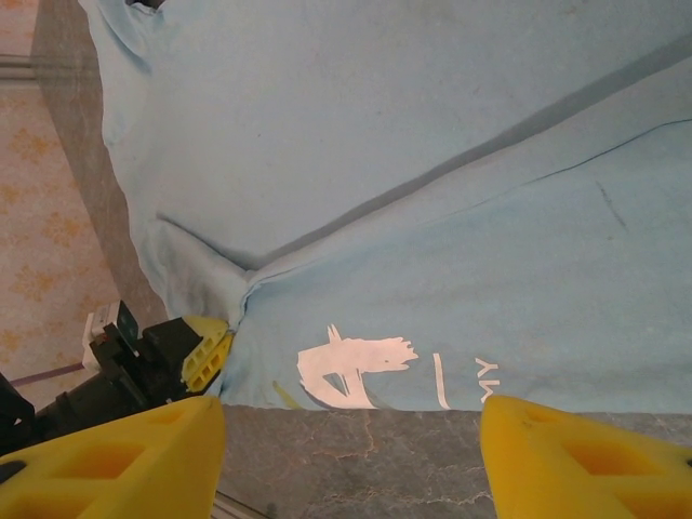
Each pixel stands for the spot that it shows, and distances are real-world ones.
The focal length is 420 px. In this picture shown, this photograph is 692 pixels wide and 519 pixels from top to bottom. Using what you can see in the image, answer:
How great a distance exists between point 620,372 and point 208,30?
13.24 inches

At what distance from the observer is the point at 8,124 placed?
0.656 meters

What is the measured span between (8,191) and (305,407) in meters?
0.610

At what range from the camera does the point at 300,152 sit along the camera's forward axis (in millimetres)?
279

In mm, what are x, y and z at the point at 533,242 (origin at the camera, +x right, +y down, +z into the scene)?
(83, -6, 190)

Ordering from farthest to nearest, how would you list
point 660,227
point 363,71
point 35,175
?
point 35,175 → point 363,71 → point 660,227

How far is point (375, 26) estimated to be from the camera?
21.4cm

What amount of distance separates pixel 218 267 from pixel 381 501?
0.244 meters

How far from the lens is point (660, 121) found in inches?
5.79

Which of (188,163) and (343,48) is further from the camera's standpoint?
(188,163)

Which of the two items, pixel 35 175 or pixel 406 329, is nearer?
pixel 406 329

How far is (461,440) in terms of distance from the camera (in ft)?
0.836

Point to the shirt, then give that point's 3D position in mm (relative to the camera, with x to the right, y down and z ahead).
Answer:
[433, 162], at (42, -47, 214)

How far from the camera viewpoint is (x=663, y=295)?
16.1 cm

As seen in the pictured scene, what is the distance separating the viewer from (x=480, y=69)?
0.184m

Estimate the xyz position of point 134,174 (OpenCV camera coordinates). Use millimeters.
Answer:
(-249, -94, 485)

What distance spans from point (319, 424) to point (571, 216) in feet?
0.895

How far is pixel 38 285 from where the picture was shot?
64.4 cm
